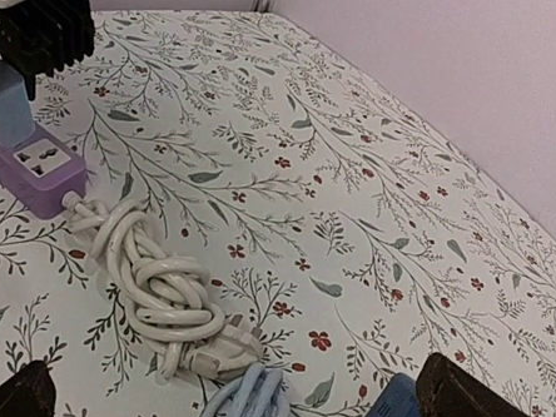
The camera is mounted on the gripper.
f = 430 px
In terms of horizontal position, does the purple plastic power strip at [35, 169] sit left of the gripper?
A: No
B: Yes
B: Yes
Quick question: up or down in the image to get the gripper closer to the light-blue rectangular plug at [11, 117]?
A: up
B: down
A: up
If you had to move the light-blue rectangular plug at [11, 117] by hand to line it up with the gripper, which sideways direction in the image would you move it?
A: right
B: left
A: right
